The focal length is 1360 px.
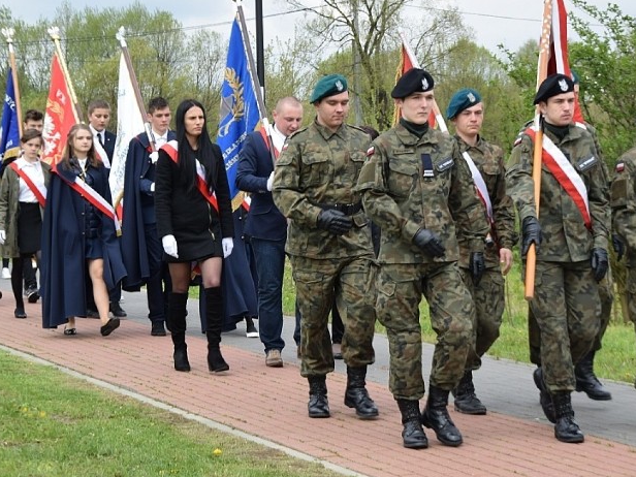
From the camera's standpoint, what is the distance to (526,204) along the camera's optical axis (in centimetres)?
802

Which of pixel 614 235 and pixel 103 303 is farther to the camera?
pixel 103 303

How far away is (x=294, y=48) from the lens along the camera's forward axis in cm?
3770

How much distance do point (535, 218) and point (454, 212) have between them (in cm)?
50

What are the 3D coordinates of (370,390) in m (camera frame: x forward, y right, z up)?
(9.93, 0.38, -1.11)

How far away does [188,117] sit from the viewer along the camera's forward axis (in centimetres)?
1044

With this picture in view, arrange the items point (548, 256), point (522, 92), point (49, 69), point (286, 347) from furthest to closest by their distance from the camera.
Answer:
1. point (49, 69)
2. point (522, 92)
3. point (286, 347)
4. point (548, 256)

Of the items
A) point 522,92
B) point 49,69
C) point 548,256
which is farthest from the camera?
point 49,69

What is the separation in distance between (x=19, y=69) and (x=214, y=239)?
2077 inches

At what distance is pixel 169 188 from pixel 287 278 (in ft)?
31.4

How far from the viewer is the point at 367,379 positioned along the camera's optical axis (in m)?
10.5

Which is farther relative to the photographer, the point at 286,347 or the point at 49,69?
the point at 49,69

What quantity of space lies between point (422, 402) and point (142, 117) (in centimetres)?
558

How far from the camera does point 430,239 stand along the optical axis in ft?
24.8

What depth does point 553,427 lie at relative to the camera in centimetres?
839

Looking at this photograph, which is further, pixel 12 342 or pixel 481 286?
pixel 12 342

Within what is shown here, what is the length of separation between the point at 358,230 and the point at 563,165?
56.8 inches

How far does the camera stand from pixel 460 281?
786 centimetres

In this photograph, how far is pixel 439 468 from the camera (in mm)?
7288

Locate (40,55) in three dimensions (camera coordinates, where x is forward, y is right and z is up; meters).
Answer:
(61.98, -12.61, 8.34)

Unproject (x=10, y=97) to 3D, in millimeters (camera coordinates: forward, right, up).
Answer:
(19598, -4413, 2026)

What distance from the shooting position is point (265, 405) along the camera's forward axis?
30.6ft

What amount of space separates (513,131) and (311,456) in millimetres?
9645
